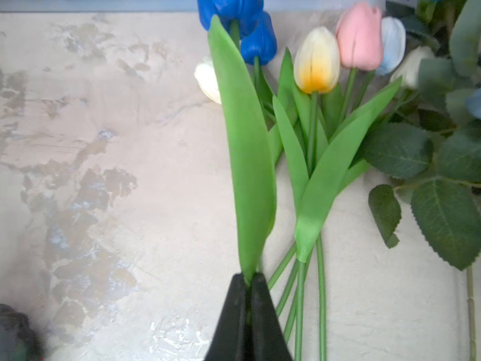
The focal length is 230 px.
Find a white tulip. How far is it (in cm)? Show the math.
Pixel: (408, 68)
Endpoints: (402, 85), (424, 46)
Apparent size = sqrt((424 - 402)**2 + (85 - 46)**2) = 45 px
Actual size ~ 3.4 cm
Distance from the camera = focal length * actual size / apparent size = 230 * 3.4 / 45 = 17.4 cm
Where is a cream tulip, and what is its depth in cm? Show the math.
Pixel: (317, 68)
Endpoints: (294, 60), (339, 60)
Apparent size = 339 - 294 = 45 px
Actual size ~ 3.2 cm
Distance from the camera = focal length * actual size / apparent size = 230 * 3.2 / 45 = 16.4 cm
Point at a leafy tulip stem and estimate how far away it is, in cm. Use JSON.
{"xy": [353, 70], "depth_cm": 18.0}
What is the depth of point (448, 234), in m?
0.140
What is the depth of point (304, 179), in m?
0.174
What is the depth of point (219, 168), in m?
0.218
